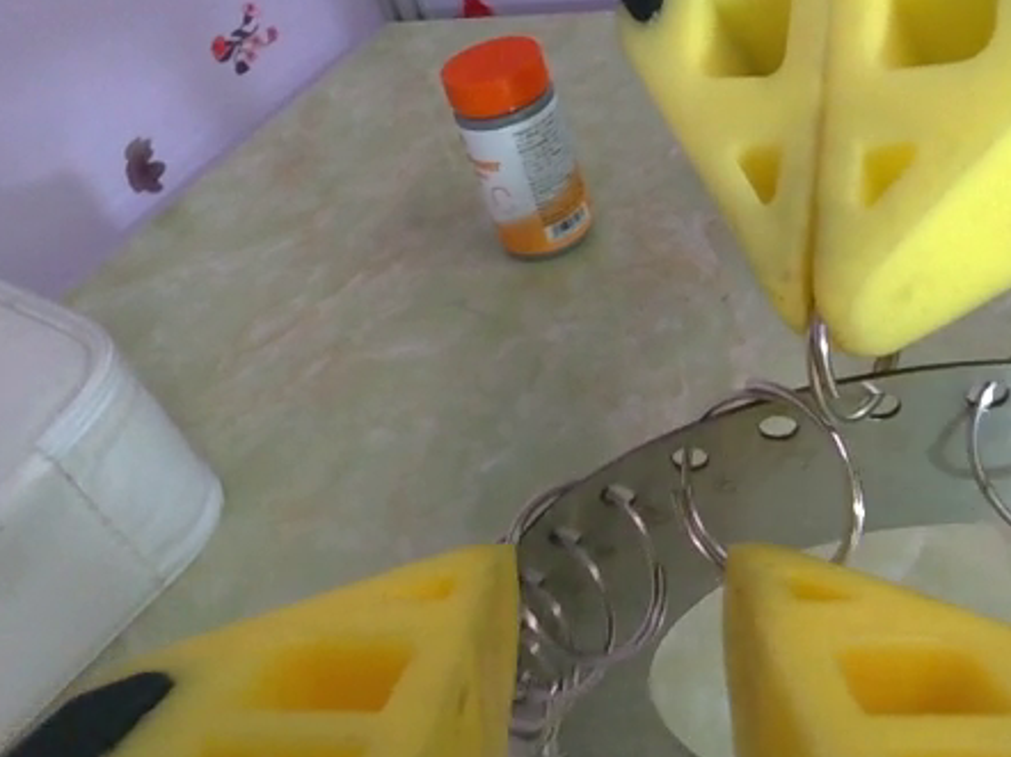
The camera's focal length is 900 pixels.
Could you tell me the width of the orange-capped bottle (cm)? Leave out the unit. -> 5.0
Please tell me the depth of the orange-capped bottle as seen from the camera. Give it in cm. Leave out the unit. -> 44.5
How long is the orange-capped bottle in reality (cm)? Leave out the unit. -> 11.4
